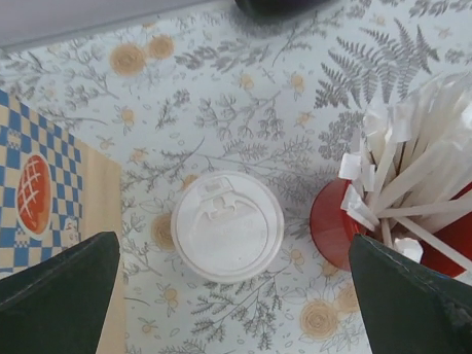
To move the view from the red cup over to the white lid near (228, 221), should the frame pan left or right?
Left

Scanning the photo from the right edge inward, does the white lid show up earlier than the red cup?
No

